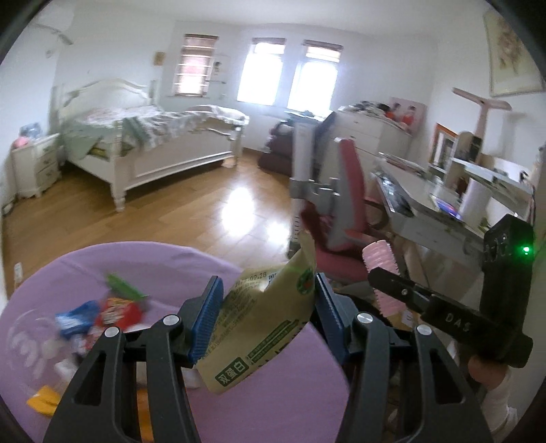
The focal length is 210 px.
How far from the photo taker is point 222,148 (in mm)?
2452

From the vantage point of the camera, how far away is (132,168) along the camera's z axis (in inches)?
52.90

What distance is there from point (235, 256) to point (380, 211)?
0.879 metres

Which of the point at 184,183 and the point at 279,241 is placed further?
the point at 184,183

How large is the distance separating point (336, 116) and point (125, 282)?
283.7 cm

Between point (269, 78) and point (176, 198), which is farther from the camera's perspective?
point (269, 78)

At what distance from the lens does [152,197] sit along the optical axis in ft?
5.390

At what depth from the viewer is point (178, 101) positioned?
3.279m

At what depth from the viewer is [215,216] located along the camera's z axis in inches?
63.86

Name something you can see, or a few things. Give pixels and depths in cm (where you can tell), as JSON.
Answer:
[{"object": "grey desk", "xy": [427, 211], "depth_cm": 35.1}, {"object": "white bed", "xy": [154, 143], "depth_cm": 138.2}, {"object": "pink desk chair", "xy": [345, 211], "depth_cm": 63.4}, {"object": "wooden floor", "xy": [205, 211], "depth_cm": 163.9}, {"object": "beige snack wrapper", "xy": [259, 327], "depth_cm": 9.4}, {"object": "nightstand", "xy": [34, 164]}]

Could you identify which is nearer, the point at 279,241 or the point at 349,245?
the point at 349,245

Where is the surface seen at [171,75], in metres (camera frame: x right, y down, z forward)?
(-1.833, -2.905, 2.893)

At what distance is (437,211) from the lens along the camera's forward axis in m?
0.337

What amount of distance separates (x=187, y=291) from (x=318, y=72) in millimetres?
3739

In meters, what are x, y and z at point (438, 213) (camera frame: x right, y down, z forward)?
(0.357, -0.031, 0.332)

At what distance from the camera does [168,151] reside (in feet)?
5.365

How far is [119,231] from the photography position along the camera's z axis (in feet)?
3.862

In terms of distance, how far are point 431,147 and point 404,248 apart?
755mm
